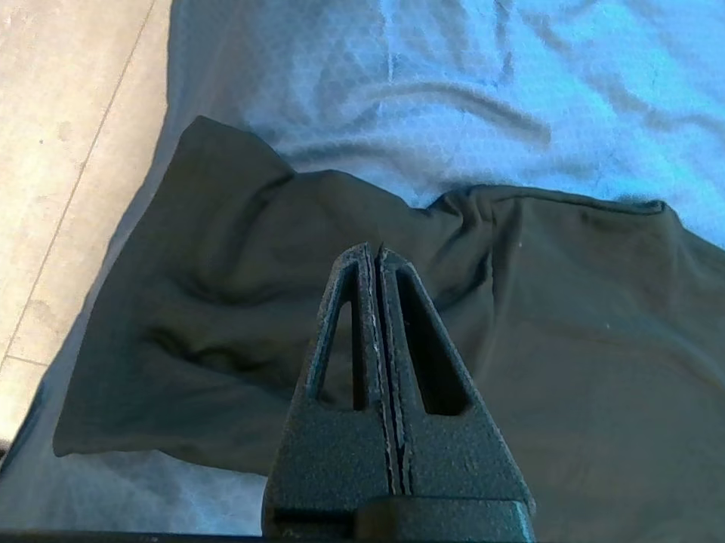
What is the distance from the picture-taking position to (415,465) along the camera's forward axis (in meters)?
0.073

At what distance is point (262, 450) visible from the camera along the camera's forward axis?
0.693ft

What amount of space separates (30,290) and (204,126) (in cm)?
52.4

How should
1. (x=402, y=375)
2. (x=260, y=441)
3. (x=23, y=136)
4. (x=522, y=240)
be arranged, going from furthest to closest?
(x=23, y=136) → (x=522, y=240) → (x=260, y=441) → (x=402, y=375)

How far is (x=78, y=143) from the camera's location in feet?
2.021

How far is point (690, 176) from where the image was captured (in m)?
0.373

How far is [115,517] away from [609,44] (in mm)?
377

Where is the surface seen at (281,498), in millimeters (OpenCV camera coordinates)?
(-11, 32, 67)

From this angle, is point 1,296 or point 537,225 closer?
point 537,225

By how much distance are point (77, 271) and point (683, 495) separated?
2.290 ft

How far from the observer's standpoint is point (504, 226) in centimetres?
28.5

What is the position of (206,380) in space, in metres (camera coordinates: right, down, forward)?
(-0.067, 0.047, 0.207)

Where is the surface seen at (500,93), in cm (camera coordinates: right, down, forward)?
(7.2, -9.4, 26.6)

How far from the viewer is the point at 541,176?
0.989 feet

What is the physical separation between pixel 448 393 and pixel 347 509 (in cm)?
3.0

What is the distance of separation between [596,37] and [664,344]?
0.717 feet

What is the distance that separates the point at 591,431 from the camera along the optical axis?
0.346 meters

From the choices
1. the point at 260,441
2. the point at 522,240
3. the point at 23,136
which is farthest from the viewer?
the point at 23,136

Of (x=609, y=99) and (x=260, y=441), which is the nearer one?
(x=260, y=441)

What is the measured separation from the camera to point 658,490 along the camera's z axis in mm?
390

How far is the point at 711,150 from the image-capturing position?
385 mm

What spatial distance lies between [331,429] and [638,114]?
0.345 meters

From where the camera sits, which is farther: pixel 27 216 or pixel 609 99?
pixel 27 216
